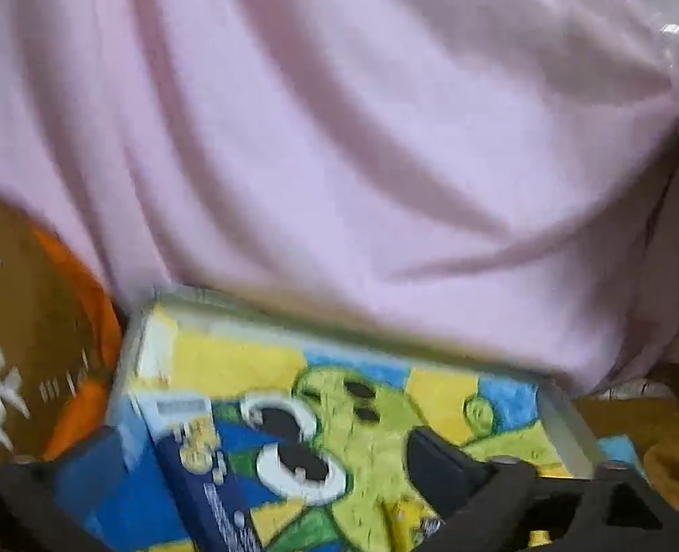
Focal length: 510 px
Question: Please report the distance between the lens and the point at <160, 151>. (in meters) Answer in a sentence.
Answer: The camera is 0.303 metres from the point at <160, 151>.

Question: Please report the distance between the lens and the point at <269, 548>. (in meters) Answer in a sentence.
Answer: The camera is 0.221 metres from the point at <269, 548>.

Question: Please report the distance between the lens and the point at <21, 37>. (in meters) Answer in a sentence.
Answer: The camera is 0.243 metres from the point at <21, 37>.

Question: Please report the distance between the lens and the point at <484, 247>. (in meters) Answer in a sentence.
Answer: The camera is 0.391 metres from the point at <484, 247>.

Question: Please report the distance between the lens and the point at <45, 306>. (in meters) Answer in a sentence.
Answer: The camera is 0.200 metres from the point at <45, 306>.

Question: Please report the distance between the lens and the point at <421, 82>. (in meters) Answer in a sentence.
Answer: The camera is 0.361 metres from the point at <421, 82>.

